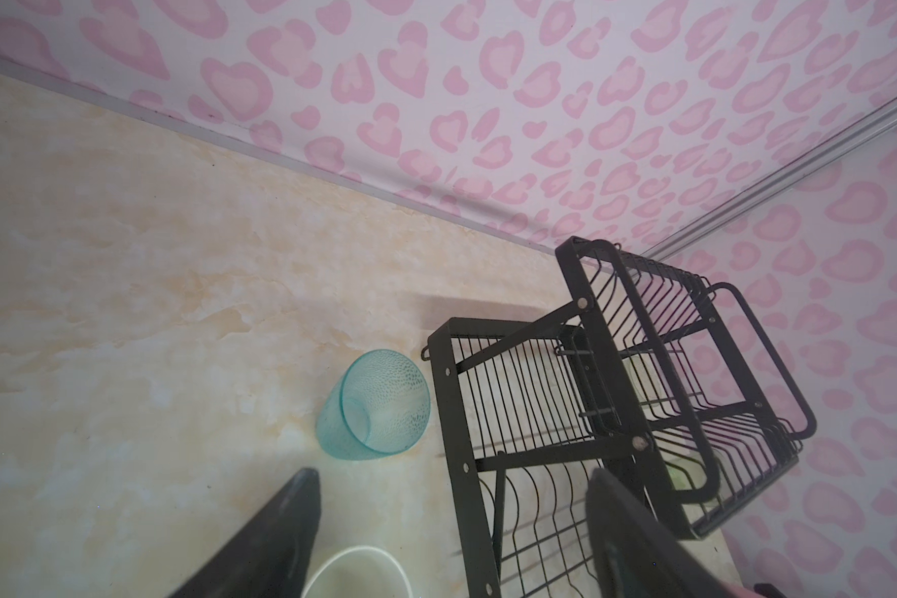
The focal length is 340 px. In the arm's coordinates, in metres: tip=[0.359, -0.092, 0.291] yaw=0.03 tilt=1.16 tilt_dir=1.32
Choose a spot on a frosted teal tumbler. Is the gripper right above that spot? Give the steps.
Frosted teal tumbler: at (373, 419)
Where the gripper would land: (264, 530)
Gap right in the picture ≈ 0.083 m
Gap up in the picture ≈ 0.099 m
Picture right, in the arm's axes = (cos(yaw), sin(yaw)) = (cos(0.03), sin(0.03)) = (1.000, 0.030)
Picture up, in the arm's axes = (-sin(yaw), cos(yaw)) = (-0.030, 1.000)
Move = gap right × picture right + gap up × picture up = 0.083 × (1.000, 0.030) + 0.099 × (-0.030, 1.000) = (0.080, 0.101) m
Target = tip + move = (0.359, -0.092) + (0.080, 0.101) = (0.439, 0.009) m
Length of the move = √(0.080² + 0.101²) = 0.129 m
Lined up (within 0.02 m)? 0.129 ≥ 0.02, so no
